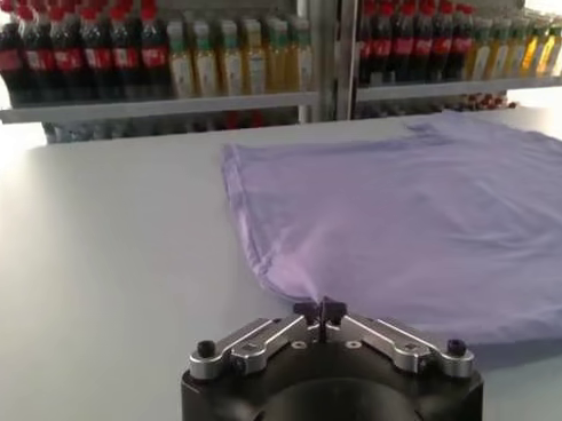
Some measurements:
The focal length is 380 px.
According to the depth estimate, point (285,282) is 32.2 cm from the camera.
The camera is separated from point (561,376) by 24.1 cm.
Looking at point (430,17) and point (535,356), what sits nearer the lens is point (535,356).
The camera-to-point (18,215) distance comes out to 42.6 cm.
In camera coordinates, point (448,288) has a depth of 31.2 cm.
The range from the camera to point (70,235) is 39.2 cm.
